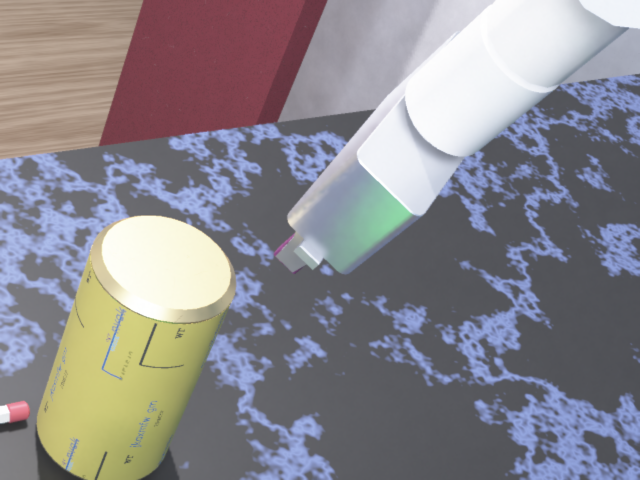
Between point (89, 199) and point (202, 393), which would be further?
point (89, 199)

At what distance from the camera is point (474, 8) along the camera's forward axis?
5.854 ft

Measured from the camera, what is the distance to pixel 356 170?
50.0cm

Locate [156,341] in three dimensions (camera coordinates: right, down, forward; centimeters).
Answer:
(-7.0, 4.3, 54.6)

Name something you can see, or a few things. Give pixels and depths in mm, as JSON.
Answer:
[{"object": "can", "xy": [133, 347], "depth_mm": 548}]

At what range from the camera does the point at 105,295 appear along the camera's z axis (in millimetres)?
541

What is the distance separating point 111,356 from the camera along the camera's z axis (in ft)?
1.821

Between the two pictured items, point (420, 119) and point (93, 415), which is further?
point (93, 415)

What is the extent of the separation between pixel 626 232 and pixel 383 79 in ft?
3.429

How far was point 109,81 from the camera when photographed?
2.278 m

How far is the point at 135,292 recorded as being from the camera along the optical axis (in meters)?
0.539

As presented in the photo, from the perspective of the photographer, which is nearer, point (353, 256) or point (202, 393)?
point (353, 256)

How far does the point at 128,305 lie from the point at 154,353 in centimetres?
2.7

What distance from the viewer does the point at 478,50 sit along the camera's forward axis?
19.19 inches

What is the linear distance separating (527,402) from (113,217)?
27.0 centimetres

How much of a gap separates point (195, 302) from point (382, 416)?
20.1 cm

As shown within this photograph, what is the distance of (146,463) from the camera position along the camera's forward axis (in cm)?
60.9

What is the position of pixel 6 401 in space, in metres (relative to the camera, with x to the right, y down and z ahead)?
(-0.154, 0.079, 0.629)
